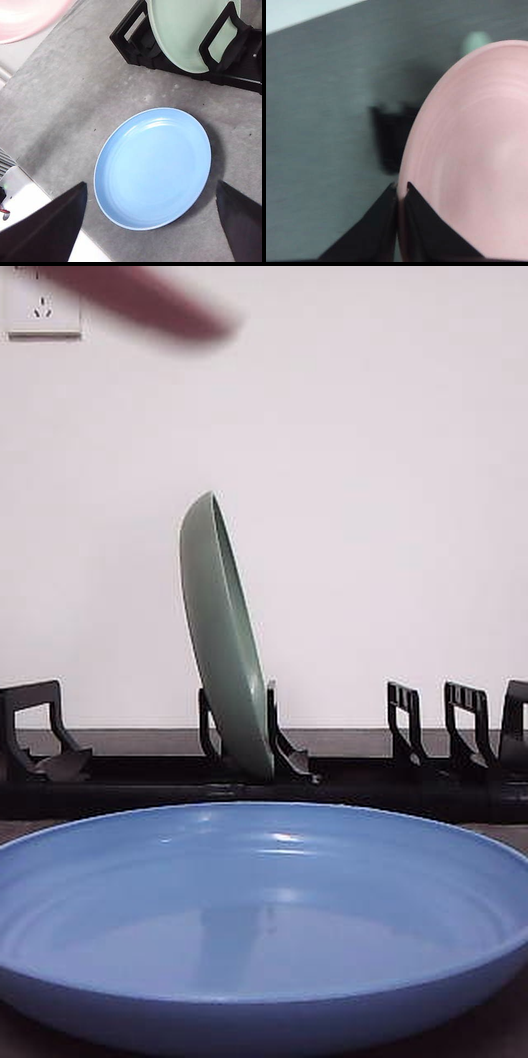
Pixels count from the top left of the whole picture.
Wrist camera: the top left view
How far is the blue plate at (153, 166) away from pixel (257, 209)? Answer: 30.4 centimeters
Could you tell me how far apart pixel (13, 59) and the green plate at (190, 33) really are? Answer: 134.8 centimeters
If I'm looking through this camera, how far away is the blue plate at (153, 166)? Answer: 39.1 centimeters
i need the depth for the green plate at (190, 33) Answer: 39.7 centimeters
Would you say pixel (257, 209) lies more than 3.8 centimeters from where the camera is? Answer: Yes
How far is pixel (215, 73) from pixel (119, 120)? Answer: 20.3 centimeters
